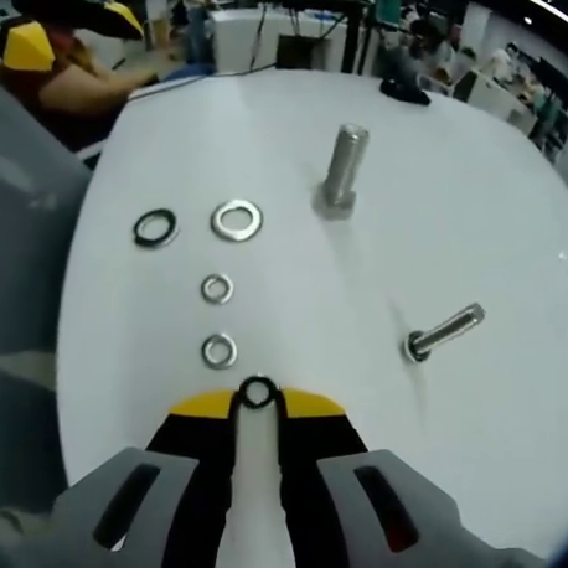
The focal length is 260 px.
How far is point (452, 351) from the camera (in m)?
0.13
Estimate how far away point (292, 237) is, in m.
0.17
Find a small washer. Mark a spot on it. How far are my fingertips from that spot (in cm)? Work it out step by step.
Where the fingertips would meet: pixel (256, 396), depth: about 12.5 cm
Small washer: pixel (235, 205), depth: about 18.7 cm
Ahead = object depth - fingertip depth = 18.7 - 12.5 = 6.2 cm
Right of the fingertips: about -1.4 cm
Down from the fingertips: about -11.3 cm
Total distance = sqrt(ahead^2 + right^2 + down^2) = sqrt(6.2^2 + (-1.4)^2 + (-11.3)^2) = 13.0 cm
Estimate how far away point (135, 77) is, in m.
0.50
